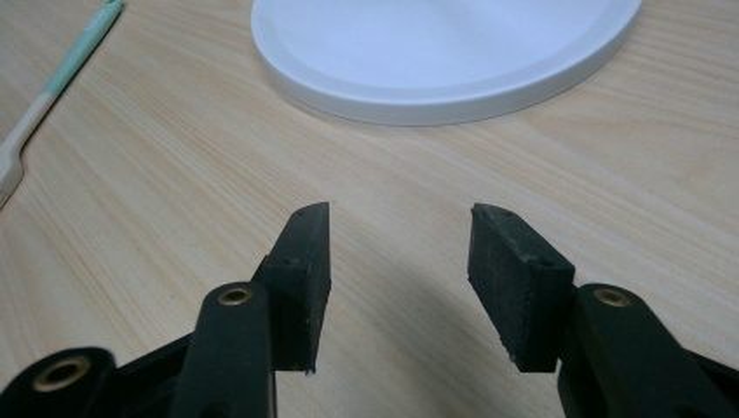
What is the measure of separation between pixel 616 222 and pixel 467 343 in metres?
0.067

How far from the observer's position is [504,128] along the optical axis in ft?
0.520

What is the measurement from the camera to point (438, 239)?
13.7cm

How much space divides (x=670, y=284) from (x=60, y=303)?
21.8cm

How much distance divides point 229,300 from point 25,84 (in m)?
0.281

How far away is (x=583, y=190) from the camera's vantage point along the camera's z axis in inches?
5.41

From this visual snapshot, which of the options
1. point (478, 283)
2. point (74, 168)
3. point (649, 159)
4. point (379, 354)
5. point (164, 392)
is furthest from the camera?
point (74, 168)

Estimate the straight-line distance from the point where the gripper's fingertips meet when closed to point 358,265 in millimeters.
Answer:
31

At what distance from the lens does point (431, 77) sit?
0.167 m

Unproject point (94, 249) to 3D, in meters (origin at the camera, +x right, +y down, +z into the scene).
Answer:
(-0.117, 0.018, 0.160)

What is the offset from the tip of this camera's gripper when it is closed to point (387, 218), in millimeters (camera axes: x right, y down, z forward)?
(-2, -3, 32)

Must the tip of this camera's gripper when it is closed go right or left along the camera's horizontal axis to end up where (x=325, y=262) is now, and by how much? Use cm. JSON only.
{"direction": "left", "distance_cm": 1.9}

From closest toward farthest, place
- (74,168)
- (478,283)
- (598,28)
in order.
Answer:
1. (478,283)
2. (598,28)
3. (74,168)

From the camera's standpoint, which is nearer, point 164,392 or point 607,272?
point 164,392

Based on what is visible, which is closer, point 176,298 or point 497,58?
point 176,298

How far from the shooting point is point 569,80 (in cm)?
16.0

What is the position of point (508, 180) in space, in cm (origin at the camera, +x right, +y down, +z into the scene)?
(5.3, -1.1, 14.5)

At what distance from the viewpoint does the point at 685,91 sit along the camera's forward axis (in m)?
0.154

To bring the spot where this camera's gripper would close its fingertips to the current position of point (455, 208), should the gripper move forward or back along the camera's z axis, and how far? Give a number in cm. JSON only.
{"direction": "forward", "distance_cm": 3.0}

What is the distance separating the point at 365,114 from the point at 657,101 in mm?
121

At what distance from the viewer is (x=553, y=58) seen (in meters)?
0.159

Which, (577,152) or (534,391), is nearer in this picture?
(534,391)

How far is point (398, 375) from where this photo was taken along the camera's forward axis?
4.52 inches

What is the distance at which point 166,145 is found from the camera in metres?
0.188

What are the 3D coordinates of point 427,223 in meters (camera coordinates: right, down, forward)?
(0.022, 0.006, 0.141)

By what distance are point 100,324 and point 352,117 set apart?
0.428ft

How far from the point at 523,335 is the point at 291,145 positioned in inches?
5.19
